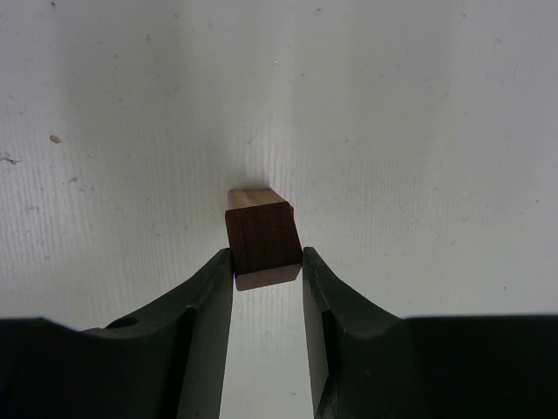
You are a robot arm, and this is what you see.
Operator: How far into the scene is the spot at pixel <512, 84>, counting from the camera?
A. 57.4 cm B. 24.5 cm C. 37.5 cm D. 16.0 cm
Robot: B
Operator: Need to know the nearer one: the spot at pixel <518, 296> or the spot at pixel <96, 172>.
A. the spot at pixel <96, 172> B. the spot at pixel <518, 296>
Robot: A
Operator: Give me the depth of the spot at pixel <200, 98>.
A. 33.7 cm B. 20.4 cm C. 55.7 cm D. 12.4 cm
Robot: B
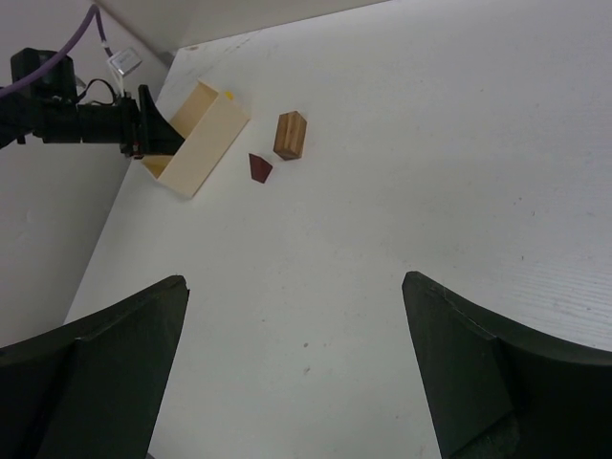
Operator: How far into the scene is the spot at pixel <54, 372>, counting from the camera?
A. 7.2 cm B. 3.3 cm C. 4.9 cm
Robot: A
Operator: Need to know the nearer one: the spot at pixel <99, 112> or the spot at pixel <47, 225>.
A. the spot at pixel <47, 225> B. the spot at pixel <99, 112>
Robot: B
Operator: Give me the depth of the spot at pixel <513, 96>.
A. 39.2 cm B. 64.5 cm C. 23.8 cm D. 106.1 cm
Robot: A
